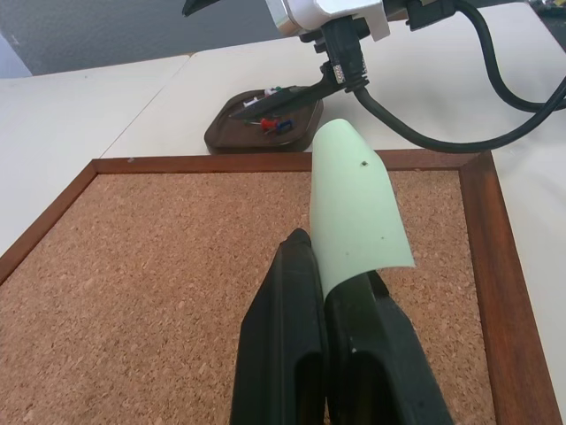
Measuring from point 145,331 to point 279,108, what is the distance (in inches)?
6.26

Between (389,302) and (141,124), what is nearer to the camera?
(389,302)

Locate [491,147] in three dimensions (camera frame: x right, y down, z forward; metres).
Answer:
(0.120, -0.040, 0.197)

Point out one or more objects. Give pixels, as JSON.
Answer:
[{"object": "green note", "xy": [354, 213]}]

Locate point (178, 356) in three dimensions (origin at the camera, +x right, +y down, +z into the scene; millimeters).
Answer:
(-46, 61, 153)

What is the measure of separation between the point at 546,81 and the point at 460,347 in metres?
0.23

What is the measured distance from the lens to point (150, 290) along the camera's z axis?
0.18m

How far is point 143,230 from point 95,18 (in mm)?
614

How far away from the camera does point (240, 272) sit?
17.8 centimetres

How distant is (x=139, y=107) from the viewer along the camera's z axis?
38.8 centimetres

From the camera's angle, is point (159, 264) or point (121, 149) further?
point (121, 149)

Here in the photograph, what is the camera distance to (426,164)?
0.20 m

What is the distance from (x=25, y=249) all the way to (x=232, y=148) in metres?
0.16

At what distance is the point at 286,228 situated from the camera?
0.19 m

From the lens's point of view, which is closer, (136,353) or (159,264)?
(136,353)

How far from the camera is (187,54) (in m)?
0.50

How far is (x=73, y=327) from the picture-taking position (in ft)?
0.58

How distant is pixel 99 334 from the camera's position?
0.17 meters
